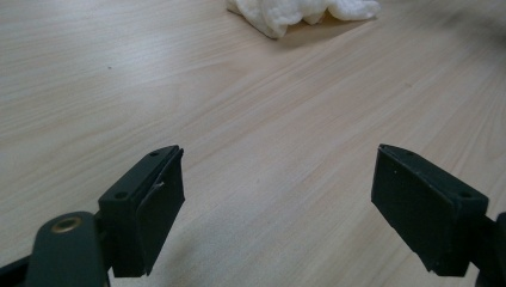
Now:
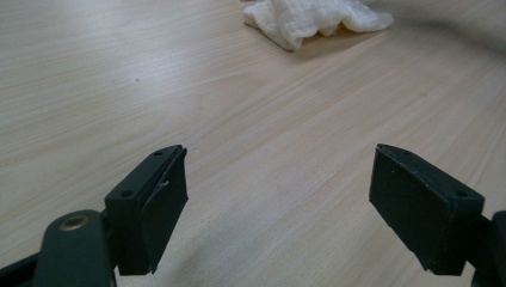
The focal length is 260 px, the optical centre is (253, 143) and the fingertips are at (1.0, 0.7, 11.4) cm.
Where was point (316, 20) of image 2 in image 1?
[301, 7]
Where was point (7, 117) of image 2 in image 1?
out of view
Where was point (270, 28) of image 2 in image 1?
[253, 14]
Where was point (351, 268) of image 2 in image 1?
[332, 263]
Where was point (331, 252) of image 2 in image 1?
[311, 249]
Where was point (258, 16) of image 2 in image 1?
[241, 1]
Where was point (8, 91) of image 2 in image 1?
out of view
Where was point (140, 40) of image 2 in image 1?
[113, 24]
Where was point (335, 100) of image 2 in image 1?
[319, 90]
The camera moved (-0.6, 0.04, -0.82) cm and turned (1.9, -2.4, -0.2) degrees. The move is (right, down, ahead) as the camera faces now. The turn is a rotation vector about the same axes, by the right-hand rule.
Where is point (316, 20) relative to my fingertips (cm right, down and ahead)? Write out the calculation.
In image 1: (301, 7)
Lens distortion: small
Corrected for the turn = (301, 7) rotated by (-1.9, 2.4, 0.2) degrees = (312, 17)
Parallax in x = 312 − 316 = -4 px, too small to triangulate
Depth ≈ 25.0 cm
Right of the camera ≈ 6.2 cm
Down from the camera ≈ -11.9 cm
From the fingertips = (right, down, depth) − fingertips = (6.2, -11.9, 25.0) − (1.0, 0.7, 11.4) = (5.2, -12.6, 13.6) cm
Between the fingers? no
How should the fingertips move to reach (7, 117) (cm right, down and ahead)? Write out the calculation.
In image 1: out of view, so can't triangulate
Depth ≈ 16.7 cm
Right of the camera = (x − centre x) × depth ÷ focal length = (7 − 253) × 16.7 ÷ 260 = -15.8 cm
Down from the camera = (y − centre y) × depth ÷ focal length = (117 − 143) × 16.7 ÷ 260 = -1.7 cm
From the fingertips = (right, down, depth) − fingertips = (-15.8, -1.7, 16.7) − (1.0, 0.7, 11.4) = (-16.8, -2.4, 5.3) cm
Between the fingers? no
